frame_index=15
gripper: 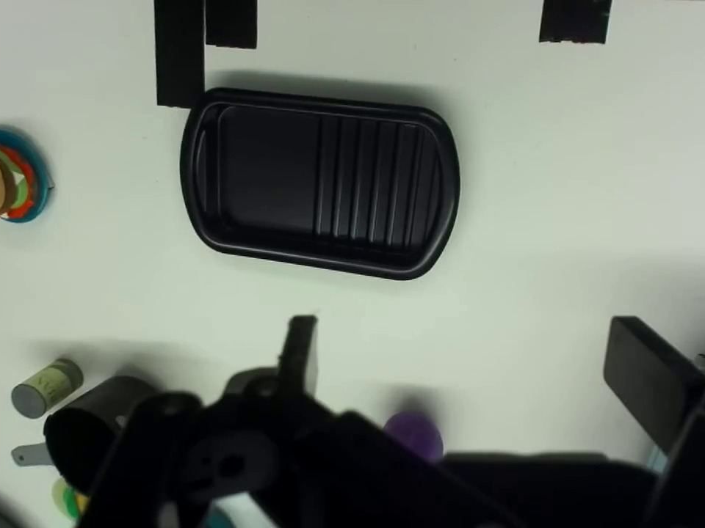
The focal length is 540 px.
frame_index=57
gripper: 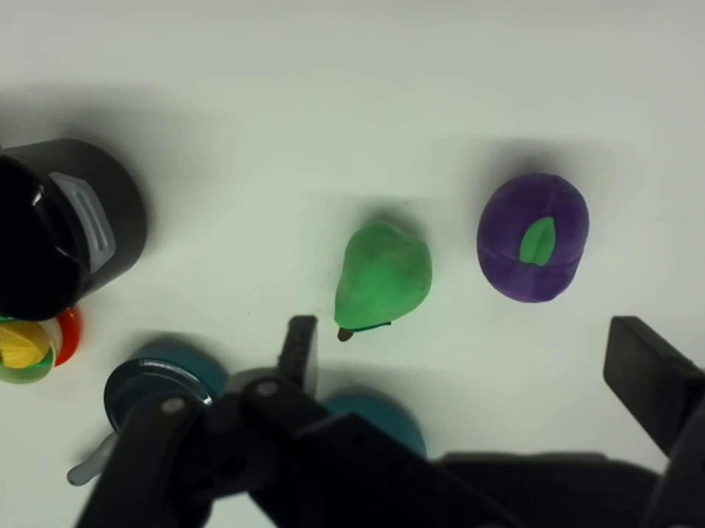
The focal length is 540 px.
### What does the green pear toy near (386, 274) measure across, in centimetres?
5.9 cm

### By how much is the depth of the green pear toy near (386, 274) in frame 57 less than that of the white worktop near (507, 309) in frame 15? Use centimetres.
16.4 cm

